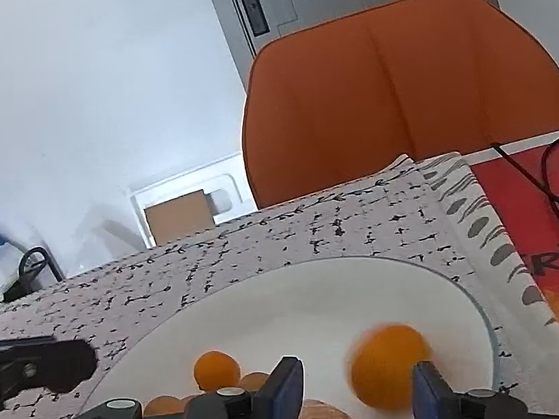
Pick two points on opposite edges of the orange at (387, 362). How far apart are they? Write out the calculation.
True size ≈ 3.8 cm
Edge pixels: (370, 405), (403, 325)
Size in the image = √((403 - 370)² + (405 - 325)²) = 87 px
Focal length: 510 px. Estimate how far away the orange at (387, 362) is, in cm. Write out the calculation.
Distance = focal length × true size / size in the image = 510 × 3.8 / 87 = 22.3 cm
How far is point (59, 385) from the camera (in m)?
0.158
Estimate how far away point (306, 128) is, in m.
0.687
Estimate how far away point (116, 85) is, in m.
1.557
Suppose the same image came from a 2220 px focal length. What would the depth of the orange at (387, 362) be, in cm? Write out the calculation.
Distance = focal length × true size / size in the image = 2220 × 3.8 / 87 = 97.0 cm
